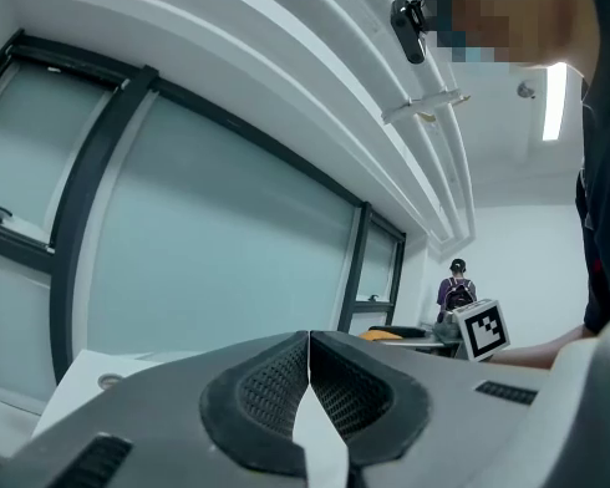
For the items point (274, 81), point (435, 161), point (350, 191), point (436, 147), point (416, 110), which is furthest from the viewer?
point (436, 147)

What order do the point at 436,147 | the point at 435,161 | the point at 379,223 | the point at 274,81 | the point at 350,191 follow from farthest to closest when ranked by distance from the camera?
the point at 436,147 → the point at 379,223 → the point at 350,191 → the point at 435,161 → the point at 274,81

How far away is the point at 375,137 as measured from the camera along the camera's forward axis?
1073 millimetres

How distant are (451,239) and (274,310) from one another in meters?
2.90

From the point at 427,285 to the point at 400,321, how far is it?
25.82 inches

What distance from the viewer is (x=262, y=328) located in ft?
3.51

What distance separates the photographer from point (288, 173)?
1.15m

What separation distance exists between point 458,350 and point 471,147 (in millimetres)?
3281

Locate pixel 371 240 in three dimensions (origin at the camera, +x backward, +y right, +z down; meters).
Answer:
(-1.798, 0.660, -0.029)

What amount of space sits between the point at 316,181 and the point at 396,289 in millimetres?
1618

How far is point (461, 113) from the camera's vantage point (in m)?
1.60

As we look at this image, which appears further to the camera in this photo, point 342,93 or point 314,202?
point 314,202

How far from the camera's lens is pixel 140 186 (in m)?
0.64

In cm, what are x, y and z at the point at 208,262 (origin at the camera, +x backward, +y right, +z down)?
(-86.6, -47.4, 9.0)

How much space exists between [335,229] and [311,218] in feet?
0.86

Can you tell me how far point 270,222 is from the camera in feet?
3.57

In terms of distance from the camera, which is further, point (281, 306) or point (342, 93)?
point (281, 306)

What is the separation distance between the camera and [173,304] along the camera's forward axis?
758 millimetres

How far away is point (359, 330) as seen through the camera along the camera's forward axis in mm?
1746

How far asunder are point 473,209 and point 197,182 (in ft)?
7.98

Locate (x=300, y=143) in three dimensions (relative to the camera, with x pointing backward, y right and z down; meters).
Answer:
(-0.994, -0.026, -0.573)

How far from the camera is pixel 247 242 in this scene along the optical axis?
99.8 centimetres

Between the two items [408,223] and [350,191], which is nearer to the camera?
[350,191]
